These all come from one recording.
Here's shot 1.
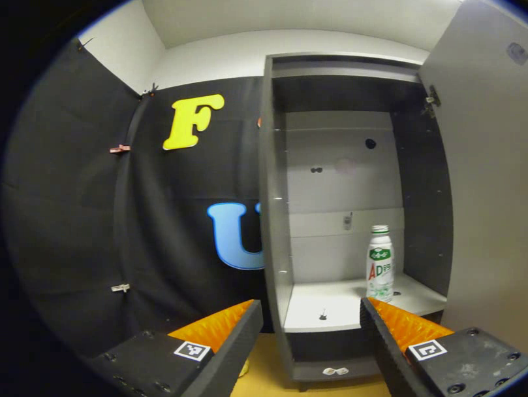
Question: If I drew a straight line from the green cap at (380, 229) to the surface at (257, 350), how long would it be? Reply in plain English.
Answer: A straight line from the green cap at (380, 229) to the surface at (257, 350) would be 27.5 in long.

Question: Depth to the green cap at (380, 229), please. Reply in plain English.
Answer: From where the picture was taken, the green cap at (380, 229) is about 15.2 in away.

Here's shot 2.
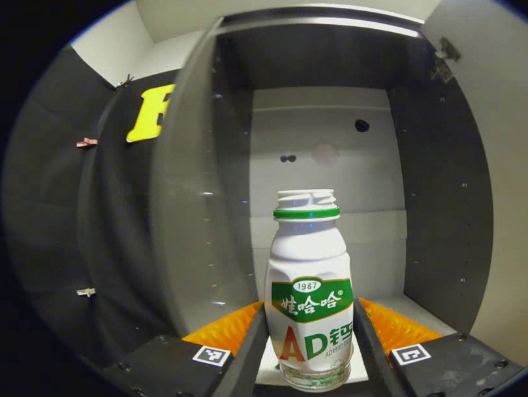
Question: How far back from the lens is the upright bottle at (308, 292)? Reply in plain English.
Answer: The scene depth at the upright bottle at (308, 292) is 3.6 in.

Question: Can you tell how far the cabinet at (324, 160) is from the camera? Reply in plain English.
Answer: The depth of the cabinet at (324, 160) is 17.7 in.

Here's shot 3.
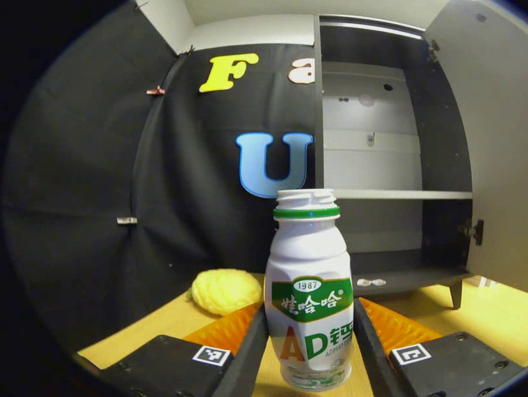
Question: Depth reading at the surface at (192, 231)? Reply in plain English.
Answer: Along the camera's viewing axis, the surface at (192, 231) is 34.1 in out.

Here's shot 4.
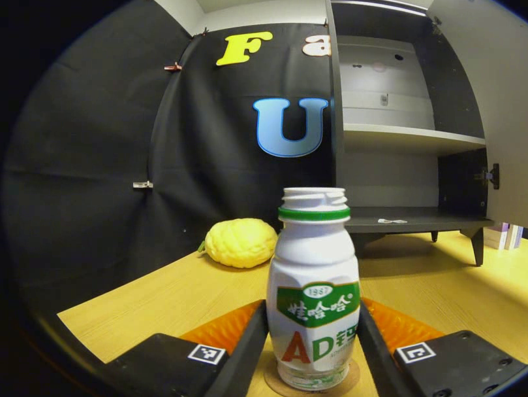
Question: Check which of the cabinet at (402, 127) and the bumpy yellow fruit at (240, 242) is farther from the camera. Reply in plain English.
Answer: Checking the cabinet at (402, 127) against the bumpy yellow fruit at (240, 242), the farther from the camera turns out to be the bumpy yellow fruit.

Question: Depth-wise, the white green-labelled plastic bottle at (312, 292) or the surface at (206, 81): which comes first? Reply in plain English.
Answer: The nearer to the camera, of the white green-labelled plastic bottle at (312, 292) and the surface at (206, 81), is the white green-labelled plastic bottle at (312, 292).

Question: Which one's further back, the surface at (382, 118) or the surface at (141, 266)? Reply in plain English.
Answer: Depth comparison of the surface at (382, 118) and the surface at (141, 266): the farther is the surface at (141, 266).

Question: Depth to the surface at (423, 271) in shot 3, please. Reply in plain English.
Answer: From where the picture was taken, the surface at (423, 271) in shot 3 is about 13.4 in away.

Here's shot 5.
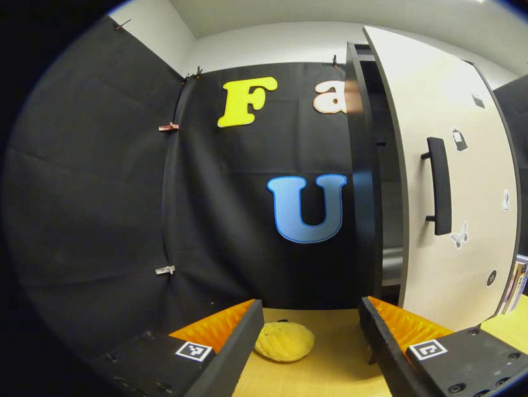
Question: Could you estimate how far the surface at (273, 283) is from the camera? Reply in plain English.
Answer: Seen from the camera, the surface at (273, 283) lies at a depth of 32.6 in.

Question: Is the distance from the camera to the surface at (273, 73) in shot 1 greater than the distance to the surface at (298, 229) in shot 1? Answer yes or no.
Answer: no

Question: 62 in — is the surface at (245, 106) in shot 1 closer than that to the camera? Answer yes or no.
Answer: yes

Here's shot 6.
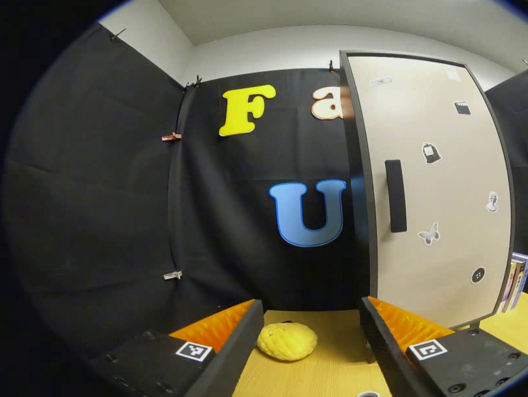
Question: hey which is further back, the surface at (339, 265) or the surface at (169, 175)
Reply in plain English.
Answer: For the surface at (339, 265) versus the surface at (169, 175), the deeper object is the surface at (169, 175).

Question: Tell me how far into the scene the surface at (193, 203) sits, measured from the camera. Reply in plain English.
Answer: In camera coordinates, the surface at (193, 203) has a depth of 37.0 in.

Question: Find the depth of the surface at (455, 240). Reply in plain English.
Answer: Relative to the camera, the surface at (455, 240) sits at a depth of 11.4 in.

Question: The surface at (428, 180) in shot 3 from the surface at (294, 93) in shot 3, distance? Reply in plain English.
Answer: The real-world distance between the surface at (428, 180) in shot 3 and the surface at (294, 93) in shot 3 is approximately 28.1 in.

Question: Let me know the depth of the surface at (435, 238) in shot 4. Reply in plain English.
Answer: In camera coordinates, the surface at (435, 238) in shot 4 has a depth of 19.4 in.

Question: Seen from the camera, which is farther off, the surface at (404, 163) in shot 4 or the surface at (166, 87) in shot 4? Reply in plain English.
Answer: Of the surface at (404, 163) in shot 4 and the surface at (166, 87) in shot 4, the more distant from the viewpoint is the surface at (166, 87) in shot 4.

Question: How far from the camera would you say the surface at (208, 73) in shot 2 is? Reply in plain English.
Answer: Measured from the camera, the surface at (208, 73) in shot 2 is 9.6 in away.

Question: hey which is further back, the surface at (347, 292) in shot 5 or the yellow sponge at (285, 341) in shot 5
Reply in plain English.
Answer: Measured from the camera, the farther of the surface at (347, 292) in shot 5 and the yellow sponge at (285, 341) in shot 5 is the surface at (347, 292) in shot 5.

